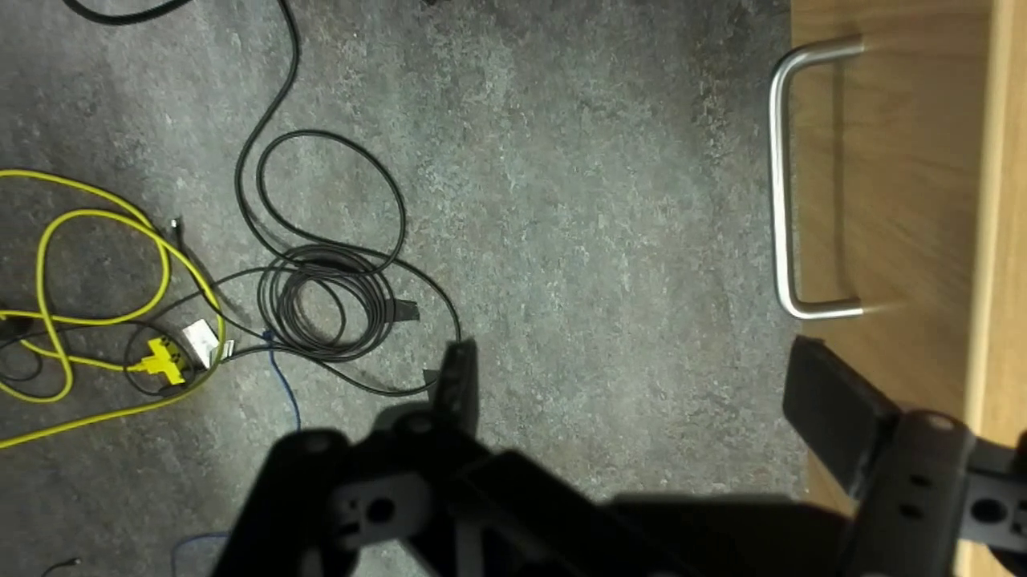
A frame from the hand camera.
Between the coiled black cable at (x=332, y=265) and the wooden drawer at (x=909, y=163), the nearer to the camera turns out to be the wooden drawer.
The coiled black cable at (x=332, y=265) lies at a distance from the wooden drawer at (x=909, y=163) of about 1041 millimetres.
